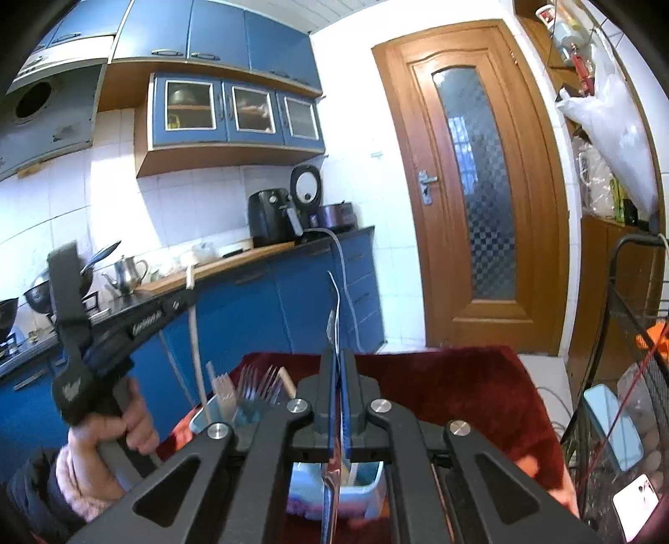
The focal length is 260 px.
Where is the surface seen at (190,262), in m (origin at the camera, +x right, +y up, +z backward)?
(-0.605, 0.117, -0.942)

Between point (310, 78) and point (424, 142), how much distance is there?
2.795 ft

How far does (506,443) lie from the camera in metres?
0.216

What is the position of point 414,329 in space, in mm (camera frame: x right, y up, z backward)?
(508, -249, -1572)

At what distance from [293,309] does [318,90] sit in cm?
138.1

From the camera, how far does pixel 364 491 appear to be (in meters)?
0.161

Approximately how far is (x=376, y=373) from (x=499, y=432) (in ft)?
0.801

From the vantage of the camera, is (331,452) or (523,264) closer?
(331,452)

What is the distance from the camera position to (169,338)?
0.629m

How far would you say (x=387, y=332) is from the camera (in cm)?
169.9

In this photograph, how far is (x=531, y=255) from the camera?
1003 millimetres

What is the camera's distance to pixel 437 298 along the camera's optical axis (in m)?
1.384

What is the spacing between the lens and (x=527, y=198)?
0.927 meters

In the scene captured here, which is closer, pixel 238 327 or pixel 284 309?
pixel 238 327

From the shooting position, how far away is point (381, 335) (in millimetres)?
1674

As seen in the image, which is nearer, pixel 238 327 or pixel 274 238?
pixel 238 327

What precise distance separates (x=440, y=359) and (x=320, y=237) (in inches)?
35.12

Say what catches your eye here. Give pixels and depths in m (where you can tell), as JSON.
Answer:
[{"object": "thin metal utensil", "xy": [335, 310]}, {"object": "light blue caddy", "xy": [368, 490], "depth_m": 0.161}, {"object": "dark red floral cloth", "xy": [468, 389], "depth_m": 0.330}]
